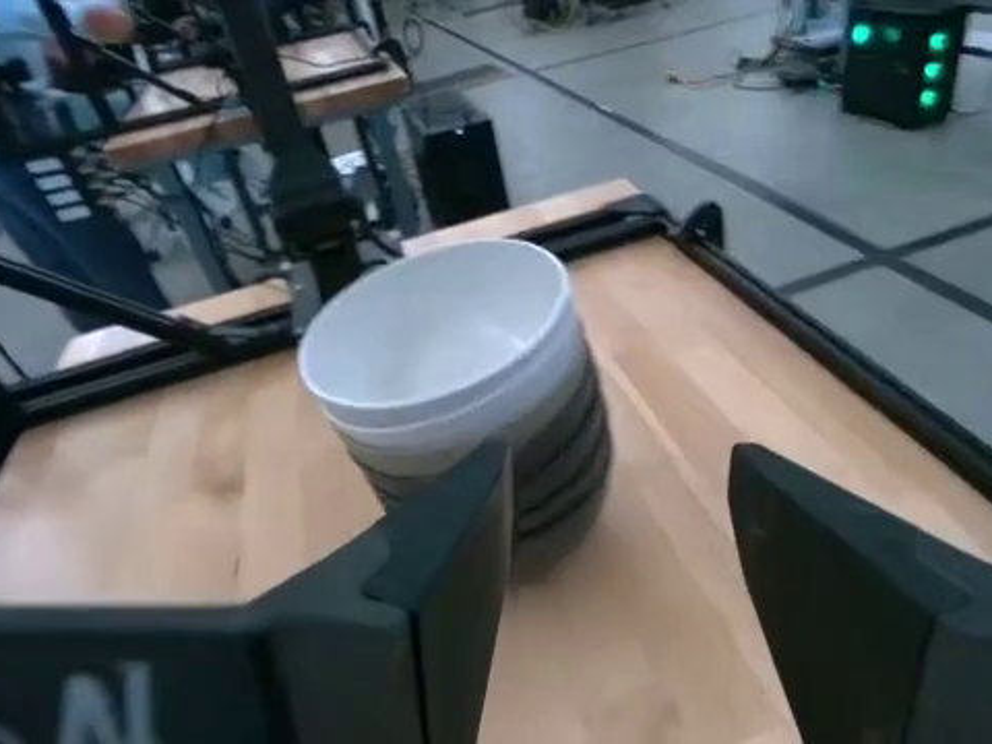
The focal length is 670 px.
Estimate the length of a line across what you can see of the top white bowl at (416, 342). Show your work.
Physical span ≈ 14.8 cm
Edges: (309, 388), (565, 272)
Span in pixels = √((565 − 309)² + (388 − 272)²) = 281 px
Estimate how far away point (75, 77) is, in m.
1.744
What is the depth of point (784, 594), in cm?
8.6
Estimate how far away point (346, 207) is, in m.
0.647
